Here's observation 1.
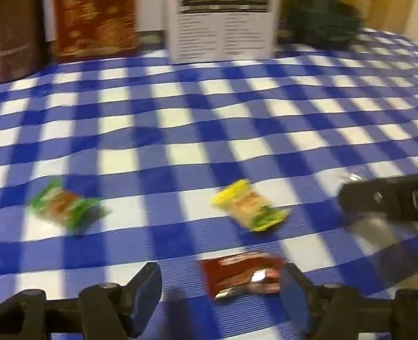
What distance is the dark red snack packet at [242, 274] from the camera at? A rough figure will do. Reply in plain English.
The camera is 18 cm from the dark red snack packet at [242, 274].
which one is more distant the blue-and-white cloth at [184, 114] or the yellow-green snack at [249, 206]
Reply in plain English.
The blue-and-white cloth is further away.
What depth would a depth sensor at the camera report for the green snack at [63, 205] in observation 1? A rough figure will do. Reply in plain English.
I'd say 21 cm.
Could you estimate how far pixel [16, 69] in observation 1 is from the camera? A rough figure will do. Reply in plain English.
I'd estimate 36 cm.
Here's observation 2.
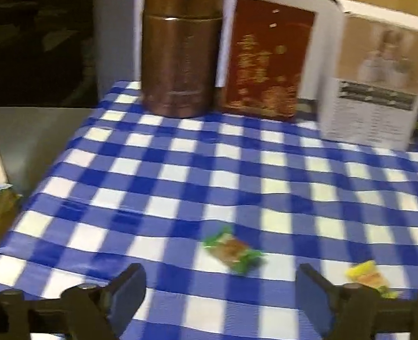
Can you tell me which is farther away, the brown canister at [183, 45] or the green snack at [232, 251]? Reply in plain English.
The brown canister is more distant.
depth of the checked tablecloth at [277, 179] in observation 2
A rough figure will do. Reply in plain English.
38 cm, roughly.
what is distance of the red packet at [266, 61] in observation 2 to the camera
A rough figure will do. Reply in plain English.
44 cm.
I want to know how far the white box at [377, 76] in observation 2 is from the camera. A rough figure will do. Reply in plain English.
Around 40 cm.
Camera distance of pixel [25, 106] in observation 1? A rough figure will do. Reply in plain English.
About 32 cm from the camera.
